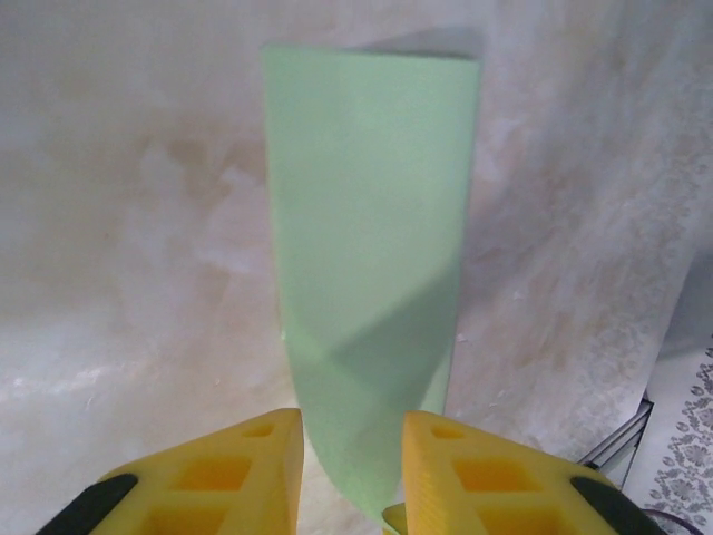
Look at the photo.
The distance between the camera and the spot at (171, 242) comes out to 4.7 inches.
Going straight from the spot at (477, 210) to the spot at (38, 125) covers 6.8 inches.
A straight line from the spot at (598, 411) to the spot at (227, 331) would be 18.3 inches long.
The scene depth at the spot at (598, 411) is 18.3 inches.
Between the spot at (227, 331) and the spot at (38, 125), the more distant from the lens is the spot at (227, 331).
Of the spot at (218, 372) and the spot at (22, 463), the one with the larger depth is the spot at (218, 372).
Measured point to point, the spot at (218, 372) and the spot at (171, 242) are 1.9 inches apart.
